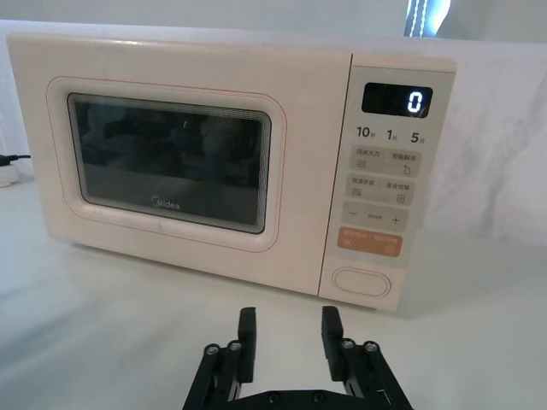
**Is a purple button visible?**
No

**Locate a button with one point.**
[360, 282]

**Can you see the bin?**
No

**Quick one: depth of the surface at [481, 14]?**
That's 56.2 cm.

